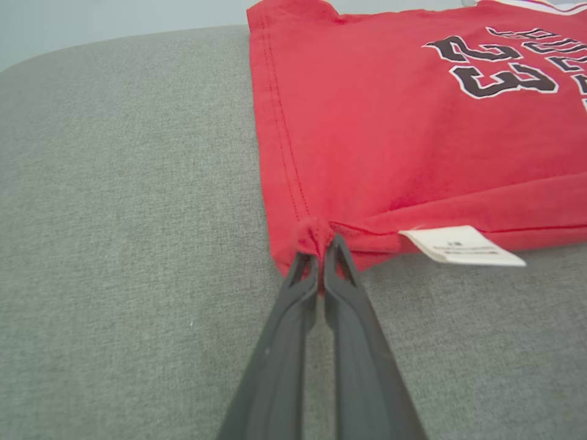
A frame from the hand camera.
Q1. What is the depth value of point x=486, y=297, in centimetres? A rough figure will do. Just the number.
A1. 12

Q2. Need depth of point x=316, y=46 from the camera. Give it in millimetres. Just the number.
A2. 233

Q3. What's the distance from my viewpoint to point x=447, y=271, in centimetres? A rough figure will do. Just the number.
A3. 13

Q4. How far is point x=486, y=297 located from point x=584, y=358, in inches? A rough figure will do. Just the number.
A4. 2

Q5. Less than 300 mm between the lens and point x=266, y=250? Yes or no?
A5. yes

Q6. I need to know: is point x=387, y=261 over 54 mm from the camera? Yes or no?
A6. yes

